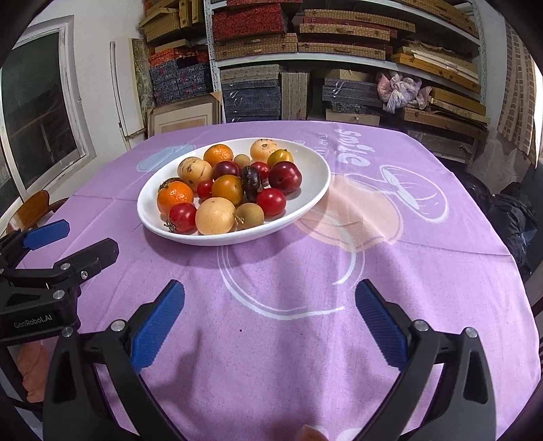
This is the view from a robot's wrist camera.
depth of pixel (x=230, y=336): 138 mm
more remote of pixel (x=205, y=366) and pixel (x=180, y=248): pixel (x=180, y=248)
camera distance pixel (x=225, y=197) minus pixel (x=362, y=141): -216 mm
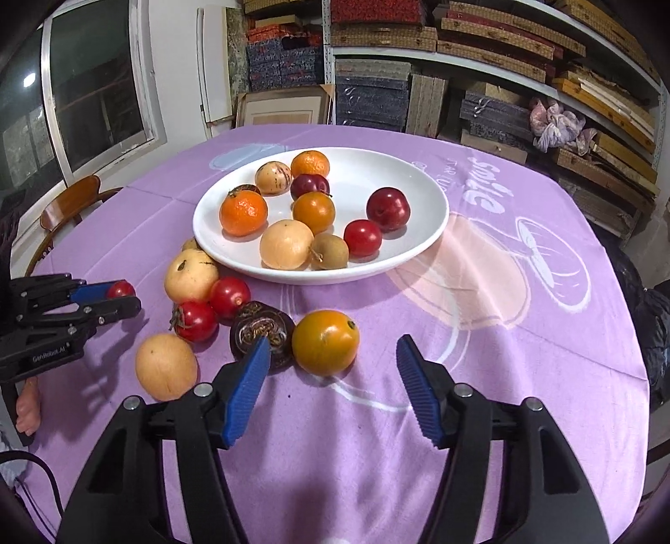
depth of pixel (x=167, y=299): 194 mm
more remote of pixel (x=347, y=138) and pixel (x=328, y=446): pixel (x=347, y=138)
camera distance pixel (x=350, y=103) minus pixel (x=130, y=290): 985 mm
